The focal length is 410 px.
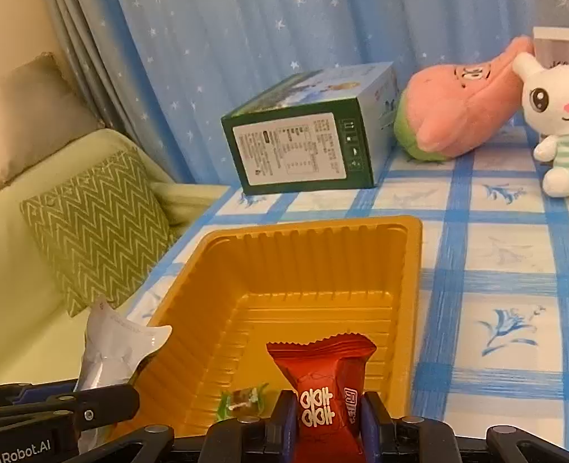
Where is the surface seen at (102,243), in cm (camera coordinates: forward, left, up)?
(113.2, 52.2, -1.7)

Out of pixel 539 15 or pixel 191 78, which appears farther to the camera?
pixel 191 78

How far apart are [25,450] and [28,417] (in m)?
0.016

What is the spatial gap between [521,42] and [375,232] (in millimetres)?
349

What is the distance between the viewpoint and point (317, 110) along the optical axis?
1.726 feet

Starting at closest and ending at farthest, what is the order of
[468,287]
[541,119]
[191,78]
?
[468,287], [541,119], [191,78]

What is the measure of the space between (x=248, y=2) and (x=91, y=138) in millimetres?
717

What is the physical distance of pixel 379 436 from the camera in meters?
0.091

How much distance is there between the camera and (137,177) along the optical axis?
123.8 cm

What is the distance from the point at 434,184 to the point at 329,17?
1.638 ft

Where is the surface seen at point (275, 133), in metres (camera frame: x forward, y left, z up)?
(0.568, 0.014, 0.135)

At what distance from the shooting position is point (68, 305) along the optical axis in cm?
117.7

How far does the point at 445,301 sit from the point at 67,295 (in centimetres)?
115.6

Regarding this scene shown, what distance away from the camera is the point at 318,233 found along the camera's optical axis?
384 mm

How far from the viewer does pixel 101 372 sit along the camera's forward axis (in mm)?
202

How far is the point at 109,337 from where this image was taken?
0.215 meters

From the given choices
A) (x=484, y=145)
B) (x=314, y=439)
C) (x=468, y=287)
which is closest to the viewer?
(x=314, y=439)

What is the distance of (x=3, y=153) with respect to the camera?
1108 millimetres

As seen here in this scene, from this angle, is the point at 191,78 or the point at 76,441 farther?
the point at 191,78

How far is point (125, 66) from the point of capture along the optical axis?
127.3 cm

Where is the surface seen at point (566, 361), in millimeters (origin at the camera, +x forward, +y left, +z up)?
(254, -212, -91)

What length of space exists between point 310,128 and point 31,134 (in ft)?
3.567

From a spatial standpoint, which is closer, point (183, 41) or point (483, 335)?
point (483, 335)
